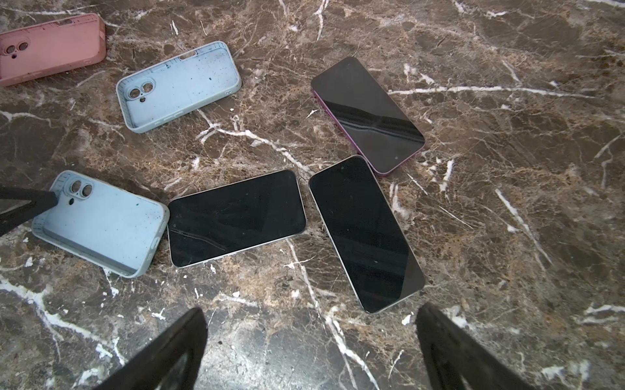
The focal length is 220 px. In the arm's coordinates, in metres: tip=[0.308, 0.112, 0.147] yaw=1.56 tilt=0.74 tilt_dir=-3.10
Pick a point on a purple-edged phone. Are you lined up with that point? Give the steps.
Purple-edged phone: at (378, 127)
Going straight down, the gripper lands at: (315, 283)
Gap right in the image ≈ 0.073 m
Gap up in the image ≈ 0.160 m
Image right, in the arm's axes = (cos(yaw), sin(yaw)) = (cos(1.56), sin(1.56)) = (0.011, 1.000)
Image up, in the arm's axes = (-sin(yaw), cos(yaw)) = (-1.000, 0.011)
Move = gap right × image right + gap up × image up = 0.073 × (0.011, 1.000) + 0.160 × (-1.000, 0.011) = (-0.159, 0.075) m
Target = tip + move = (0.308, 0.112) + (-0.159, 0.075) = (0.149, 0.187) m
Distance to move = √((-0.159)² + 0.075²) = 0.176 m
Lined up (within 0.02 m)? 0.176 ≥ 0.02, so no
